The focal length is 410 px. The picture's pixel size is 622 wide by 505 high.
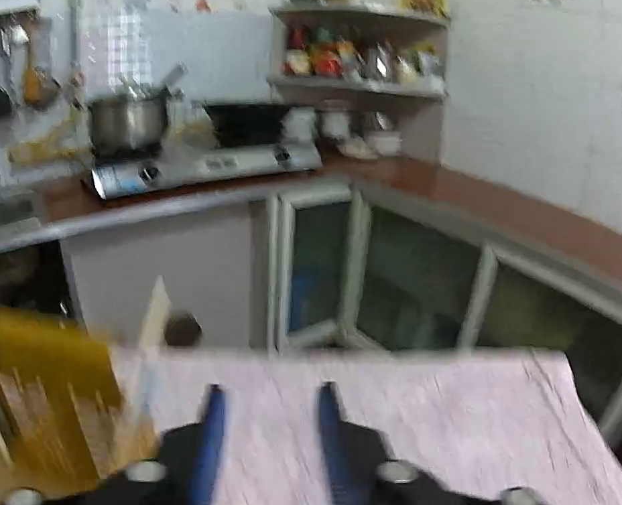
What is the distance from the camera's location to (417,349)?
1355mm

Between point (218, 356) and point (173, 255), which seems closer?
point (218, 356)

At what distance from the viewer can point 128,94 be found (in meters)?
0.99

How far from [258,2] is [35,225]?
1303 millimetres

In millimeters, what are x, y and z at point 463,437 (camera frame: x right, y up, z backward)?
(162, -186, -374)

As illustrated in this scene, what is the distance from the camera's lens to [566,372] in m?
0.47

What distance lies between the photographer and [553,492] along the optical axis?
30.0 cm

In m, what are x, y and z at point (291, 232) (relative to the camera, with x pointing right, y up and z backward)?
(-0.061, 0.062, -1.284)

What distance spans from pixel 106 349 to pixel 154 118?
3.282 ft

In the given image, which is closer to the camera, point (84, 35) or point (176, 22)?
point (84, 35)

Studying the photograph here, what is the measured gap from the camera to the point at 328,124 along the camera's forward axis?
180.1cm

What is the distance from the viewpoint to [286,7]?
4.965 ft

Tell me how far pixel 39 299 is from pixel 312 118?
129.7 cm

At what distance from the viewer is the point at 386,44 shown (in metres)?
1.57

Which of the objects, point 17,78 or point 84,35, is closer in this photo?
point 17,78

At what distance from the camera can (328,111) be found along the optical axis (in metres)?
1.77

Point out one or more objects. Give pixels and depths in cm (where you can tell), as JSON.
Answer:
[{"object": "rack", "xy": [53, 410], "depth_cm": 23.3}, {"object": "utensil", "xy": [152, 343]}]

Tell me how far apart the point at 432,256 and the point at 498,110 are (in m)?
0.73
